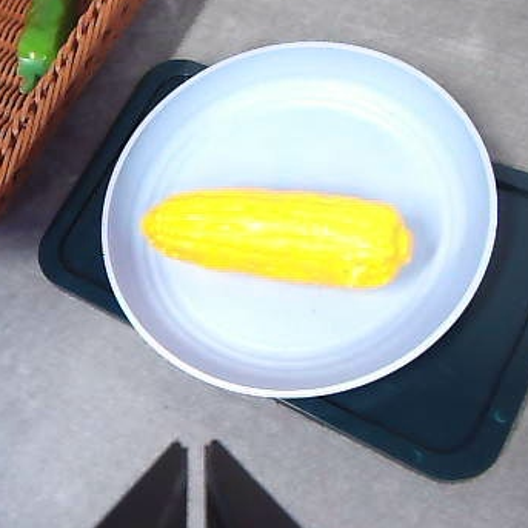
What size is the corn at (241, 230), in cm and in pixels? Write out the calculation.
True span ~ 13.3 cm
Edge pixels: (144, 221), (412, 248)
Span in the image = sqrt((412 - 144)**2 + (248 - 221)**2) = 269 px
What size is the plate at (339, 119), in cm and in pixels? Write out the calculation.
True span ~ 19.6 cm
Edge pixels: (103, 219), (496, 219)
Span in the image = 496 - 103 = 393 px
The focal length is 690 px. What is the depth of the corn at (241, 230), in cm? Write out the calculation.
Distance = focal length * true span / span in the image = 690 * 13.3 / 269 = 34.1 cm
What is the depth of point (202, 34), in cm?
44.4
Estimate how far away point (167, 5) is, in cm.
45.8
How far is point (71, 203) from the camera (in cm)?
41.4
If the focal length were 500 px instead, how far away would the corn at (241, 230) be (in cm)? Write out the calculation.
Distance = focal length * true span / span in the image = 500 * 13.3 / 269 = 24.7 cm
